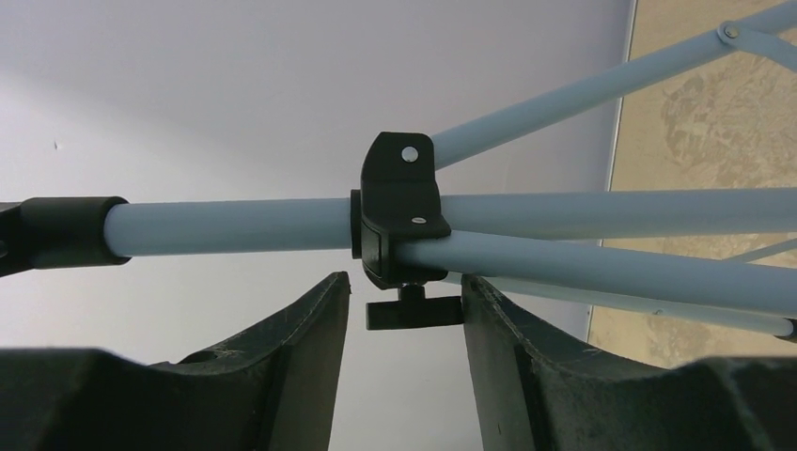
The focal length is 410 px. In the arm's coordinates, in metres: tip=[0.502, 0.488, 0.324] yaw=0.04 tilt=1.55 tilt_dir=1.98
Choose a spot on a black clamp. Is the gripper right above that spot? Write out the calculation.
Black clamp: at (397, 213)
Going straight down, the gripper lands: right of the picture
Offset right in the picture ≈ 0.032 m, ignoring height (the point only appears left of the landing spot because of the viewpoint)
Offset up in the picture ≈ 0.021 m
Picture right, in the arm's axes = (cos(yaw), sin(yaw)) = (cos(0.04), sin(0.04)) = (0.999, 0.040)
Picture up, in the arm's axes = (-sin(yaw), cos(yaw)) = (-0.040, 0.999)
Move = offset right × picture right + offset up × picture up = 0.032 × (0.999, 0.040) + 0.021 × (-0.040, 0.999) = (0.031, 0.022) m
Goal = tip + move = (0.502, 0.488) + (0.031, 0.022) = (0.533, 0.510) m
Length of the move = √(0.031² + 0.022²) = 0.038 m
Lined up (within 0.02 m)? 0.038 ≥ 0.02, so no
